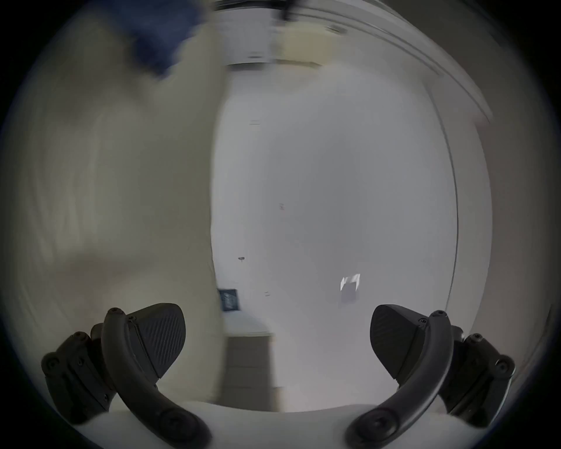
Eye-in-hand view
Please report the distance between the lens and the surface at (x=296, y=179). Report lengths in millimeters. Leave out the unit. 1136
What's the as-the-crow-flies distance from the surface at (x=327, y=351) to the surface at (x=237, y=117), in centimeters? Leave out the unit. 212.4
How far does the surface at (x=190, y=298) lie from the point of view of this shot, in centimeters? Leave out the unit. 62.2
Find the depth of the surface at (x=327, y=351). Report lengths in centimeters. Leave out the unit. 118.9
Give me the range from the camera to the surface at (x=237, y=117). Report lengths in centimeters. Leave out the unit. 108.3
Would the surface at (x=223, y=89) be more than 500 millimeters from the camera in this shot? Yes.
